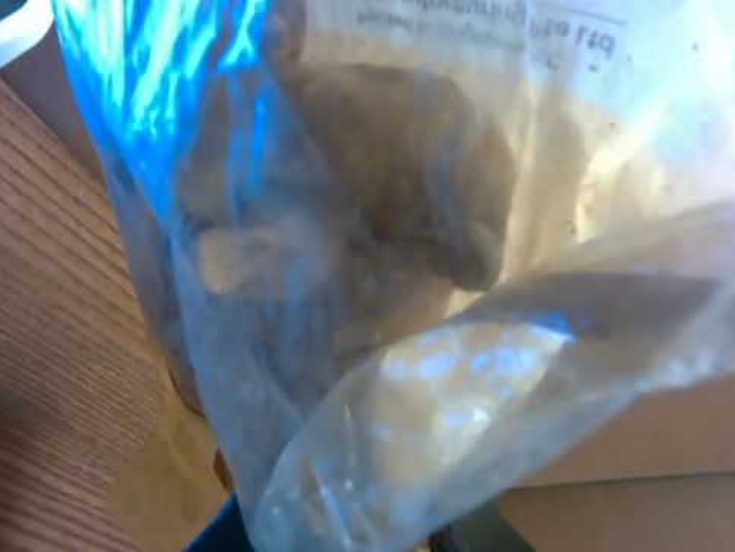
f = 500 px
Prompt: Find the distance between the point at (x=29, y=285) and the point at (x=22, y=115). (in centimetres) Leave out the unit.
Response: 8

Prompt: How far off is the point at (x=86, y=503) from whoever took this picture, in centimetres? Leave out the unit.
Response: 20

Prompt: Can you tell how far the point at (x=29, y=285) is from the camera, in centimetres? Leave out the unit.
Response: 19

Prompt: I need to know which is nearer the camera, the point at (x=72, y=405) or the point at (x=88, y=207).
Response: point at (x=72, y=405)

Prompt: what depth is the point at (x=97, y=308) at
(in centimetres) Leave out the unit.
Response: 22

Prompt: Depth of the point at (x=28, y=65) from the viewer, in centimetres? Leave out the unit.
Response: 20

